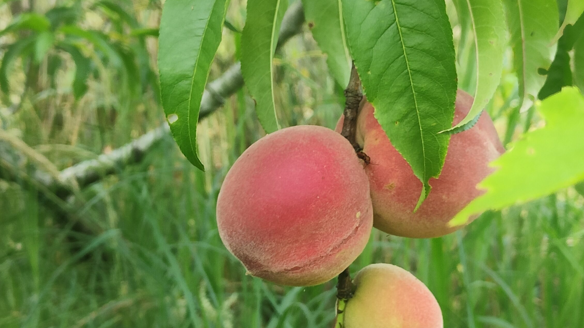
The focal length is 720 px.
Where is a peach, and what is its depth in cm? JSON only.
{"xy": [296, 207], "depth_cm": 24.7}
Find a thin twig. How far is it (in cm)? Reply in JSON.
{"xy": [351, 136], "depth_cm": 27.8}
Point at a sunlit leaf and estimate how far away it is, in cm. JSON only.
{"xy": [483, 34], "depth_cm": 25.1}
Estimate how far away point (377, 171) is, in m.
0.266
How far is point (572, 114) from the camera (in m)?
0.136
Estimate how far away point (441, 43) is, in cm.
22.4
